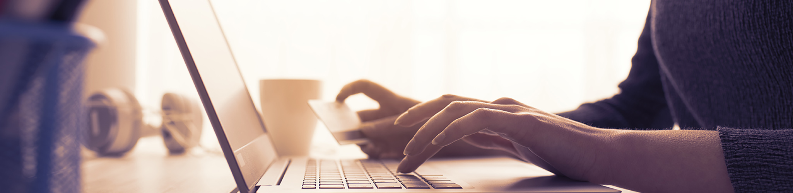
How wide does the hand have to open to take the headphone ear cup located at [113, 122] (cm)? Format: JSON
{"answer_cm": 6.8}
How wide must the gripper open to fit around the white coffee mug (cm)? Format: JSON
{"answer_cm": 6.8}
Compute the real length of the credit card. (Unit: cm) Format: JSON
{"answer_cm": 8.8}
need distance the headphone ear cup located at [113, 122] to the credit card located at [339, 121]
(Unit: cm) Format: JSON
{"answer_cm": 29.3}
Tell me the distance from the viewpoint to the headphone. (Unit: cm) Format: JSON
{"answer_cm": 64.9}
